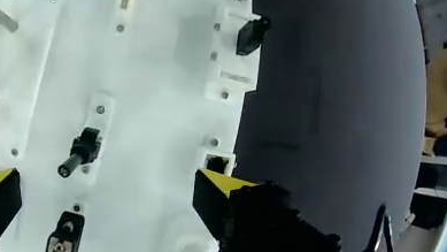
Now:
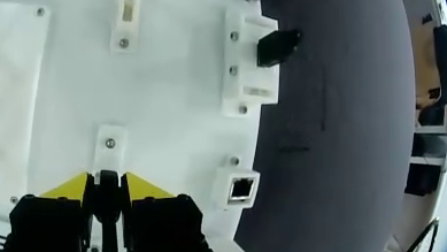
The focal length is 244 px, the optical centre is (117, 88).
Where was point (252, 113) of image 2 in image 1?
[233, 99]
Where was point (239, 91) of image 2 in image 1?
[217, 75]
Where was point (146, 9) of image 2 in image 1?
[143, 1]
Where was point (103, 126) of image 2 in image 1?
[96, 94]
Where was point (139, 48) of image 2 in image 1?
[134, 33]
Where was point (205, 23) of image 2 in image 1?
[195, 16]
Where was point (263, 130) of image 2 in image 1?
[246, 118]
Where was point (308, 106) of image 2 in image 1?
[298, 104]
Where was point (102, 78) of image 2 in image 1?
[100, 56]
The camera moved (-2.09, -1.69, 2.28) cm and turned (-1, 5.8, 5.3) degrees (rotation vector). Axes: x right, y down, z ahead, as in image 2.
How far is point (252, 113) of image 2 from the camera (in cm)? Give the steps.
Same point in image 1: (233, 99)
Lens distortion: too large to triangulate
Depth ~ 13.7 cm
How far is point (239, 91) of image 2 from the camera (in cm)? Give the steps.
Same point in image 1: (217, 75)
Lens distortion: too large to triangulate
Depth ~ 11.9 cm
